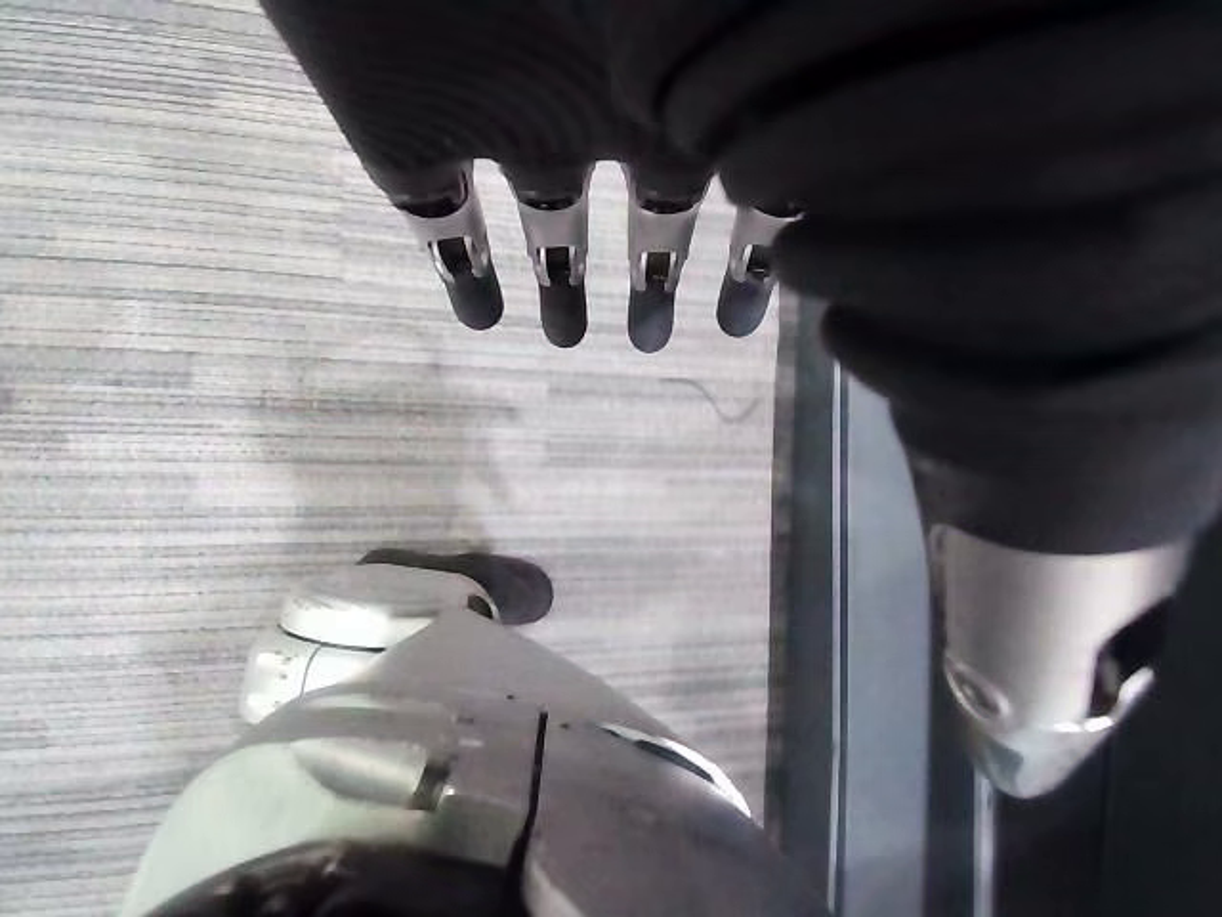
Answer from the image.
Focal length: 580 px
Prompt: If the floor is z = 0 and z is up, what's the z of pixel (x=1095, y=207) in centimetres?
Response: 55.8 centimeters

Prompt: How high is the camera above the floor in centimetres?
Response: 59.6 centimeters

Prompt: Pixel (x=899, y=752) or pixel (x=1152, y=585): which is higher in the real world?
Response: pixel (x=1152, y=585)

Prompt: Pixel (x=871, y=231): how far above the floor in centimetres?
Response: 54.2 centimeters

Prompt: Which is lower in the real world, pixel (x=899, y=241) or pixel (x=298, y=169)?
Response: pixel (x=298, y=169)

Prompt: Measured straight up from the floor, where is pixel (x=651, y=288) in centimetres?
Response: 43.3 centimeters

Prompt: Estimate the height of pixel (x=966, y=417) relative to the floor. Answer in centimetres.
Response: 54.1 centimeters

